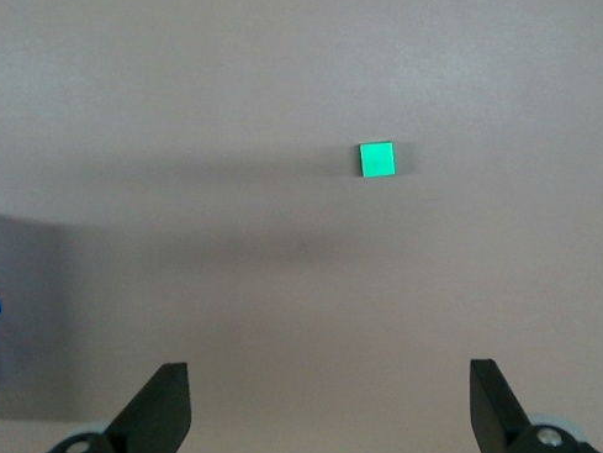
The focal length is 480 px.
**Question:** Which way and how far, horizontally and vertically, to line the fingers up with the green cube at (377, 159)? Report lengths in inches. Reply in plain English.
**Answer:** Lining up the fingers on the green cube at (377, 159) means moving them 1.3 inches to the right and 2.2 inches up.

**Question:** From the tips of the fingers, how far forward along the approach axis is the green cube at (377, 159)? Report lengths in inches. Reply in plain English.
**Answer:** Measured along the approach axis, the fingertips are short of the green cube at (377, 159) by 14.7 inches.

